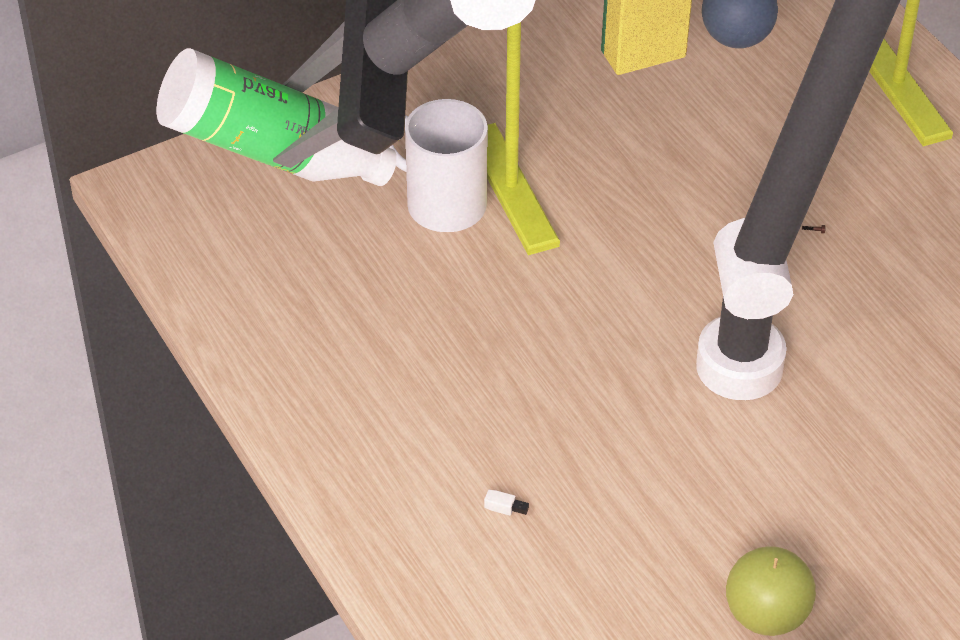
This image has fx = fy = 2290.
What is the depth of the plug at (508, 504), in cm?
181.1
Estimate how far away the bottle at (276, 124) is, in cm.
172.4
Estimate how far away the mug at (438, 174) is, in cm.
202.8
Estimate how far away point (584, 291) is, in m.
1.997
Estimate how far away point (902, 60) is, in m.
2.134
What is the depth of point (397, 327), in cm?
196.9
